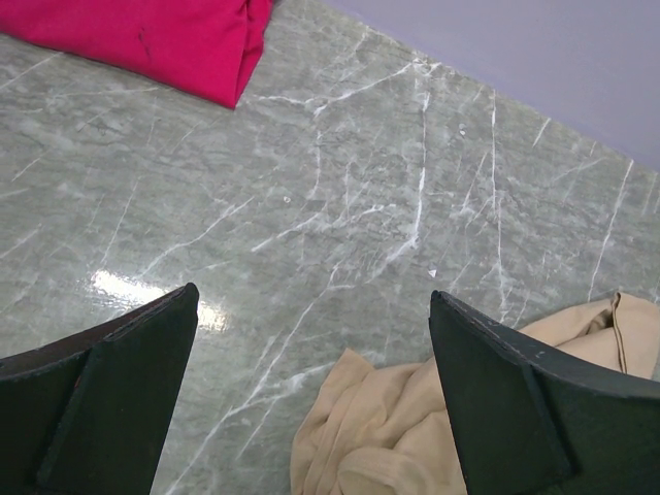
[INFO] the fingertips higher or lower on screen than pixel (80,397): higher
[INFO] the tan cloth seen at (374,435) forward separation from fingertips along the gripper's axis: 0.7 inches
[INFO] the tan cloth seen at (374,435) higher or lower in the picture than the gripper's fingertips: lower
